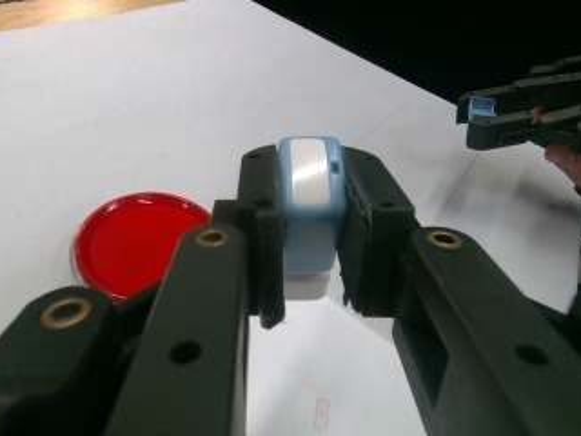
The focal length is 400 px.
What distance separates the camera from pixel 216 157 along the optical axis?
28.9 cm

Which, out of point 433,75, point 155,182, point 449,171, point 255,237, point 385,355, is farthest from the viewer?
point 433,75

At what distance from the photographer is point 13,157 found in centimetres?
23.7

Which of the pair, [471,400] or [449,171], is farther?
[449,171]

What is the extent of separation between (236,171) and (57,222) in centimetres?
12.0

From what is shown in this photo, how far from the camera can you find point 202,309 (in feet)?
0.20

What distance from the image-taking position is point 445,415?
64 mm

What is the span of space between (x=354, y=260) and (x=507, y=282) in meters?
0.03

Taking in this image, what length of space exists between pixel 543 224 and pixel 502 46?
18.49 inches

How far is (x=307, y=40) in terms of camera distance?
49.0 centimetres

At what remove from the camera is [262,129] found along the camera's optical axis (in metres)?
0.33

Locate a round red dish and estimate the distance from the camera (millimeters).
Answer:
(137, 242), 204 millimeters

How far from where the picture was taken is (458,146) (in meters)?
0.40

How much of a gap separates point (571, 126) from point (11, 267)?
1.128 feet

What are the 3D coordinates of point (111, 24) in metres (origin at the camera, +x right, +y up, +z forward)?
(-0.179, 0.193, 0.386)

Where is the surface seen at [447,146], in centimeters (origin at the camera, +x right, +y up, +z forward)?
(15.5, 7.1, 39.2)

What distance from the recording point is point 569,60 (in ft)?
0.97

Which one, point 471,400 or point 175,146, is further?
point 175,146
